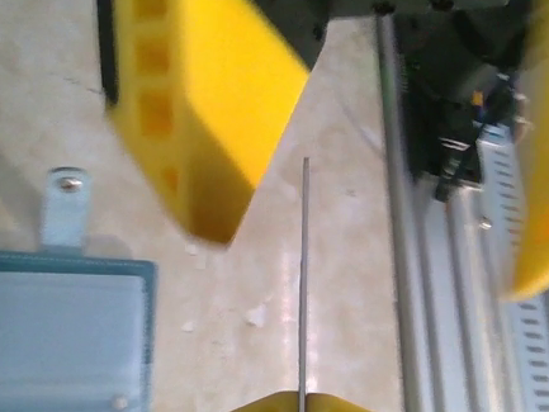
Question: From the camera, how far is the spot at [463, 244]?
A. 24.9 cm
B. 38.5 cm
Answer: B

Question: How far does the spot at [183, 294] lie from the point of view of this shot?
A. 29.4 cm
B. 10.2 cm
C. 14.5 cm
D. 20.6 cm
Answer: A

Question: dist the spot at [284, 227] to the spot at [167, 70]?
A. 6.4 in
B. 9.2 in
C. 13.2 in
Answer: B

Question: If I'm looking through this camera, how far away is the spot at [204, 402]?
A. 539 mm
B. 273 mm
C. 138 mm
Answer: B

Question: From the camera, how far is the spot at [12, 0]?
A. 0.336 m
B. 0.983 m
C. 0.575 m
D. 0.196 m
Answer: A

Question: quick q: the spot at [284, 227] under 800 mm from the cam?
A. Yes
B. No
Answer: A

